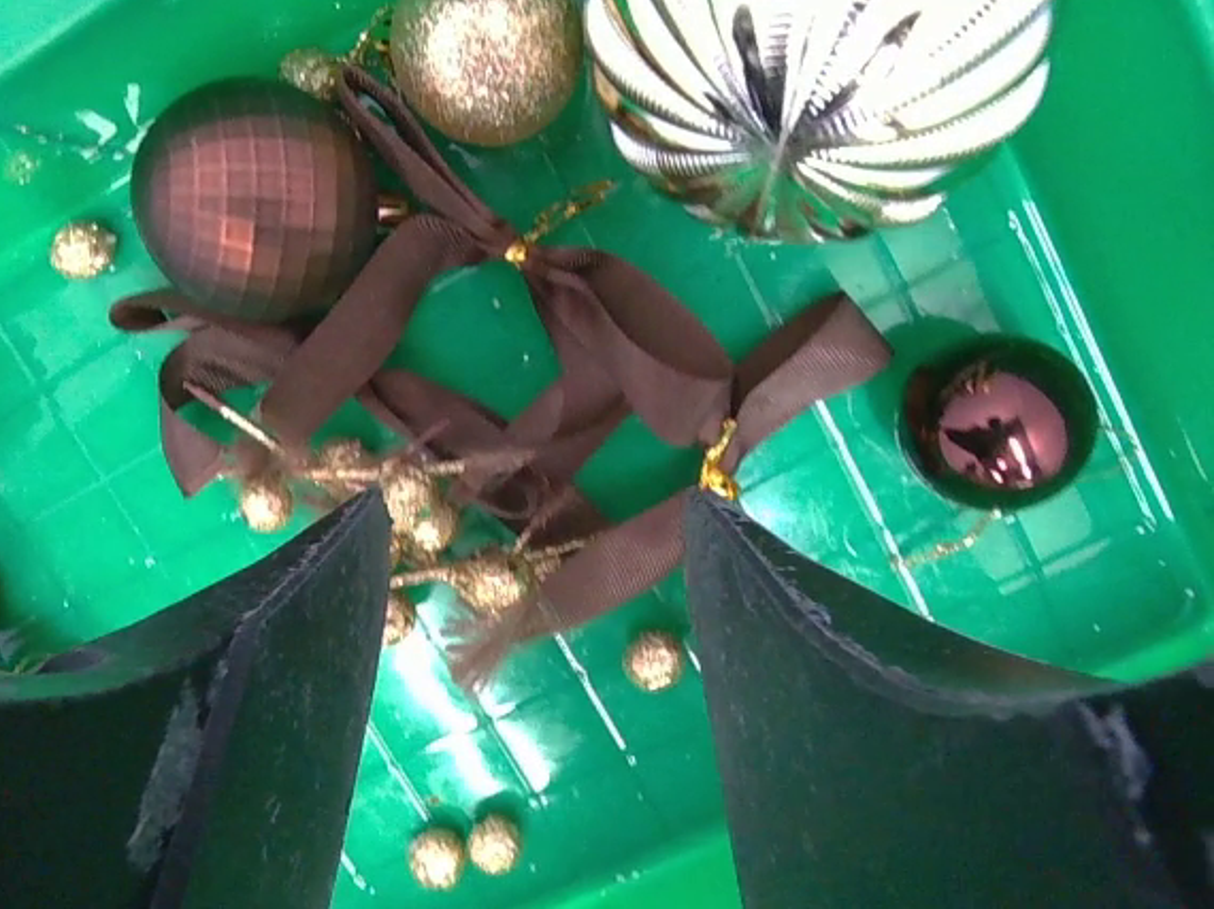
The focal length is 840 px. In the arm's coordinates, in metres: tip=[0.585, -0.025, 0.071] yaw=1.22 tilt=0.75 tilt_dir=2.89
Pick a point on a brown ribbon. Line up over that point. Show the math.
Brown ribbon: at (576, 367)
Spot straight below the gripper: (549, 471)
Error right in the picture ~ 0.006 m
Error up in the picture ~ 0.024 m
Picture right, in the arm's axes = (cos(yaw), sin(yaw)) = (cos(1.22), sin(1.22)) = (0.344, 0.939)
Picture up, in the arm's axes = (-sin(yaw), cos(yaw)) = (-0.939, 0.344)
Move = error right * picture right + error up * picture up = 0.006 * (0.344, 0.939) + 0.024 * (-0.939, 0.344) = (-0.020, 0.014) m
Goal = tip + move = (0.585, -0.025) + (-0.020, 0.014) = (0.565, -0.011) m
Distance to move = sqrt((-0.020)**2 + 0.014**2) = 0.024 m
Already lined up (within 0.02 m)? 0.024 >= 0.02, so no
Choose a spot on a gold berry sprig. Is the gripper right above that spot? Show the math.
Gold berry sprig: at (416, 514)
Spot straight below the gripper: (549, 471)
Error right in the picture ~ -0.028 m
Error up in the picture ~ -0.008 m
Picture right, in the arm's axes = (cos(yaw), sin(yaw)) = (cos(1.22), sin(1.22)) = (0.344, 0.939)
Picture up, in the arm's axes = (-sin(yaw), cos(yaw)) = (-0.939, 0.344)
Move = error right * picture right + error up * picture up = -0.028 * (0.344, 0.939) + (-0.008) * (-0.939, 0.344) = (-0.002, -0.029) m
Goal = tip + move = (0.585, -0.025) + (-0.002, -0.029) = (0.583, -0.054) m
Distance to move = sqrt((-0.002)**2 + (-0.029)**2) = 0.029 m
Lined up (within 0.02 m)? 0.029 >= 0.02, so no
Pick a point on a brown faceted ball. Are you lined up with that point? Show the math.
Brown faceted ball: at (258, 196)
Spot straight below the gripper: (549, 471)
Error right in the picture ~ -0.050 m
Error up in the picture ~ 0.057 m
Picture right, in the arm's axes = (cos(yaw), sin(yaw)) = (cos(1.22), sin(1.22)) = (0.344, 0.939)
Picture up, in the arm's axes = (-sin(yaw), cos(yaw)) = (-0.939, 0.344)
Move = error right * picture right + error up * picture up = -0.050 * (0.344, 0.939) + 0.057 * (-0.939, 0.344) = (-0.071, -0.027) m
Goal = tip + move = (0.585, -0.025) + (-0.071, -0.027) = (0.514, -0.052) m
Distance to move = sqrt((-0.071)**2 + (-0.027)**2) = 0.076 m
Lined up (within 0.02 m)? 0.076 >= 0.02, so no
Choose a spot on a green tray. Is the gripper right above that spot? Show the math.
Green tray: at (1108, 207)
Spot straight below the gripper: (549, 471)
Error right in the picture ~ 0.111 m
Error up in the picture ~ 0.055 m
Picture right, in the arm's axes = (cos(yaw), sin(yaw)) = (cos(1.22), sin(1.22)) = (0.344, 0.939)
Picture up, in the arm's axes = (-sin(yaw), cos(yaw)) = (-0.939, 0.344)
Move = error right * picture right + error up * picture up = 0.111 * (0.344, 0.939) + 0.055 * (-0.939, 0.344) = (-0.013, 0.123) m
Goal = tip + move = (0.585, -0.025) + (-0.013, 0.123) = (0.572, 0.098) m
Distance to move = sqrt((-0.013)**2 + 0.123**2) = 0.124 m
Lined up (within 0.02 m)? 0.124 >= 0.02, so no
